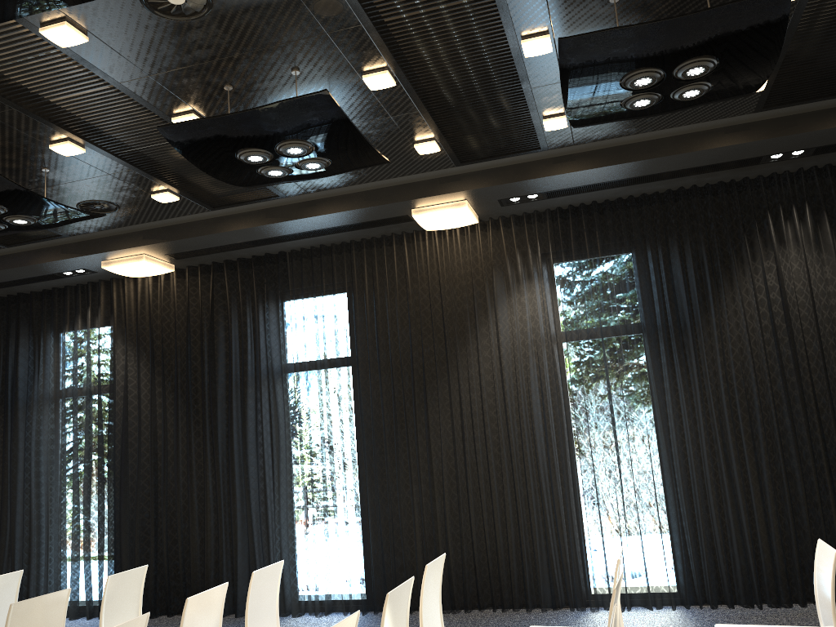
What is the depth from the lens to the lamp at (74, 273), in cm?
757.8
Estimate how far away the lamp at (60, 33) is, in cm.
364.6
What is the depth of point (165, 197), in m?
5.956
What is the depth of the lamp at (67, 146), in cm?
493.3
